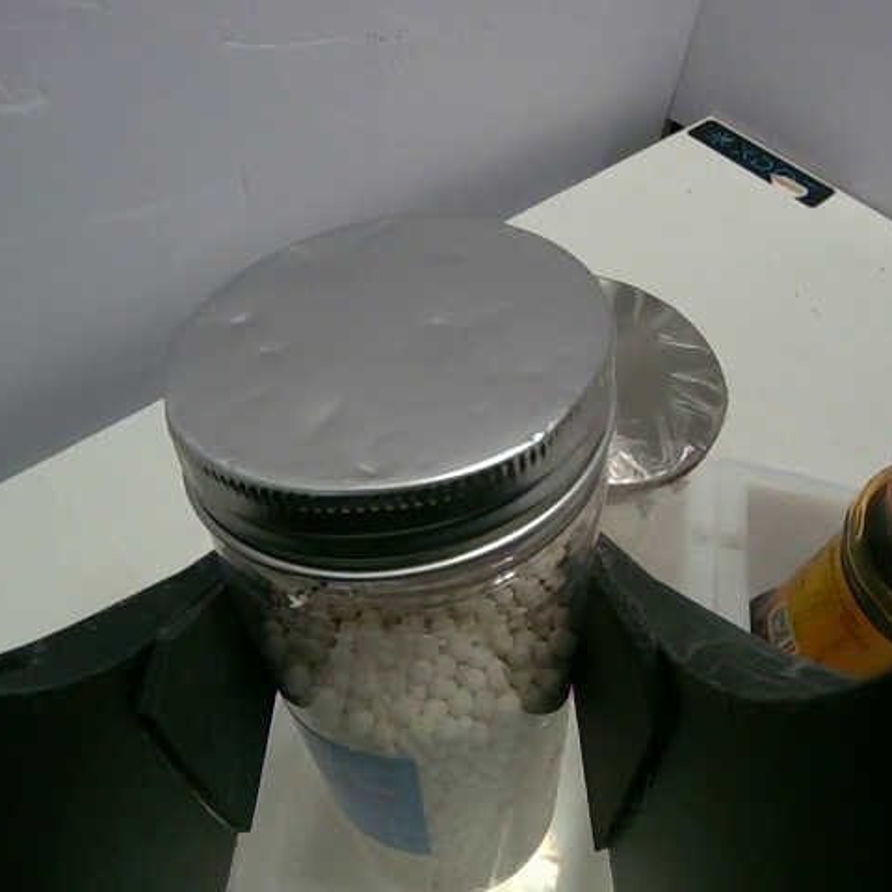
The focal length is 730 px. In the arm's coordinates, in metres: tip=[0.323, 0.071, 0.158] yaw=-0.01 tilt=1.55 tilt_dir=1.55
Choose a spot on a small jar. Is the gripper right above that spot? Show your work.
Small jar: at (391, 391)
Going straight down, the gripper lands at: (427, 535)
Offset right in the image ≈ -0.012 m
Offset up in the image ≈ -0.021 m (as if seen from straight overhead; perspective puts the point's pixel above the landing spot)
Image right, in the arm's axes = (cos(yaw), sin(yaw)) = (cos(-0.01), sin(-0.01)) = (1.000, -0.010)
Image up, in the arm's axes = (-sin(yaw), cos(yaw)) = (0.010, 1.000)
Move = offset right × image right + offset up × image up = -0.012 × (1.000, -0.010) + (-0.021) × (0.010, 1.000) = (-0.012, -0.021) m
New position = tip + move = (0.323, 0.071) + (-0.012, -0.021) = (0.311, 0.050) m
Distance to move = √((-0.012)² + (-0.021)²) = 0.024 m
Lined up (within 0.02 m)? 0.024 ≥ 0.02, so no
